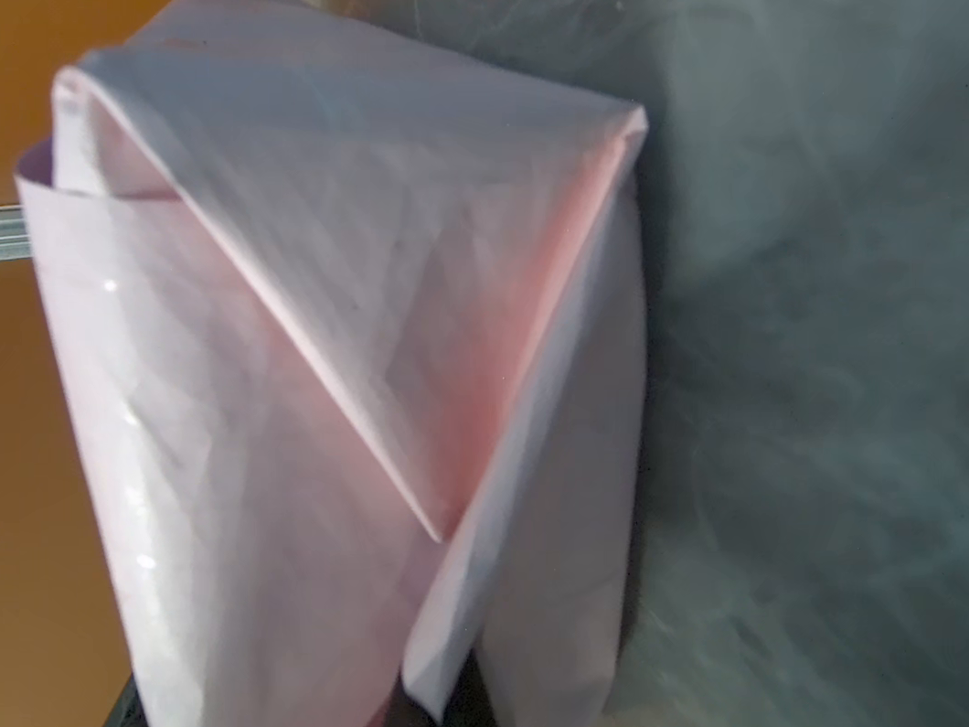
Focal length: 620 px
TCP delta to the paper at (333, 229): Left 0.5 inches, up 2.5 inches, forward 0.4 inches.
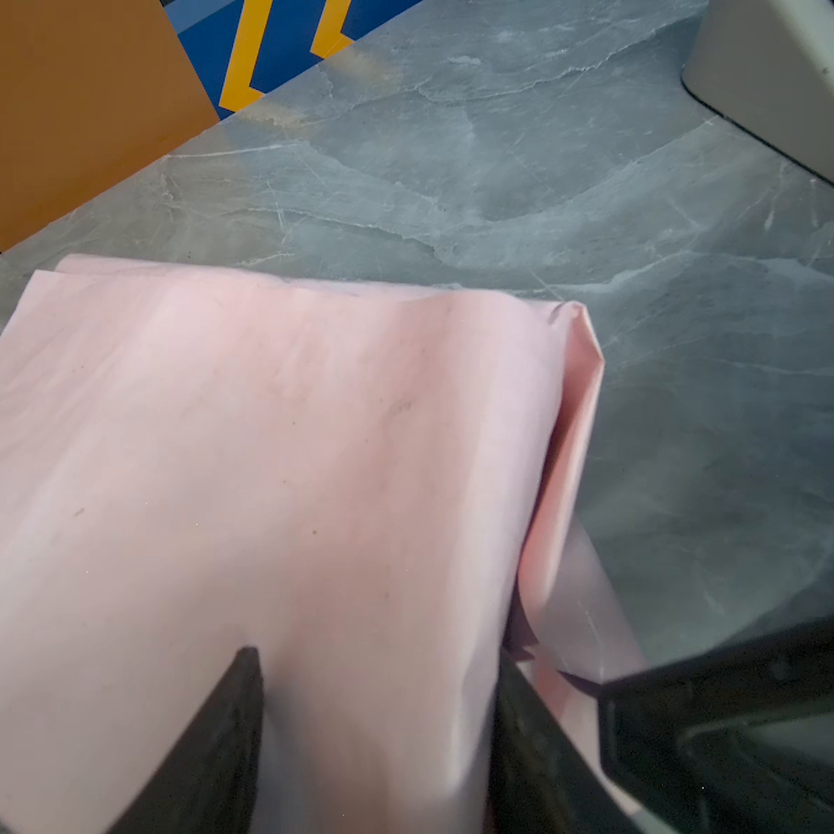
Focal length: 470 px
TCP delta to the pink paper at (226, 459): Left 1.4 inches, up 1.0 inches, forward 1.6 inches.
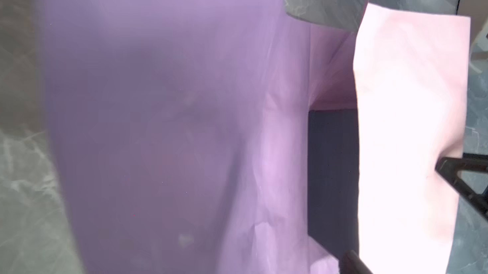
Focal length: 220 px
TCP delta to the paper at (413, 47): Right 4.5 inches, up 2.7 inches, forward 4.9 inches.
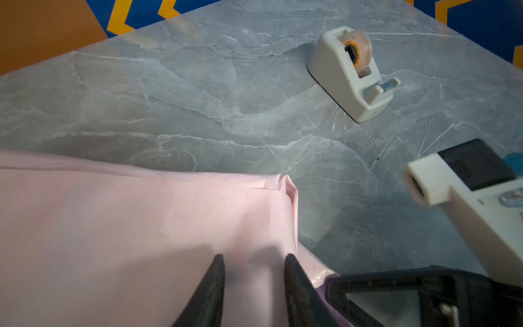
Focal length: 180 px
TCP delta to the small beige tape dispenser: Right 4.4 inches, up 3.3 inches, forward 7.5 inches.
